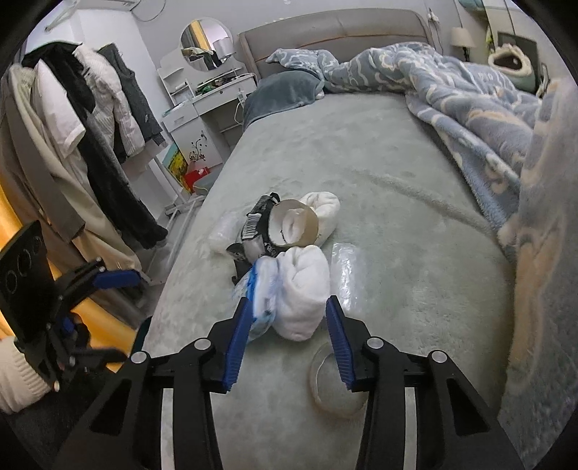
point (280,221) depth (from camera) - 8.7 inches
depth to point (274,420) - 4.9 inches
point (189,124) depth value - 55.1 inches
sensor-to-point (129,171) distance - 40.4 inches
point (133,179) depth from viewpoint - 43.5 inches
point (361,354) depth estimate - 2.9 inches
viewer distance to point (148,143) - 36.8 inches
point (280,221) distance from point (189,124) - 65.4 inches
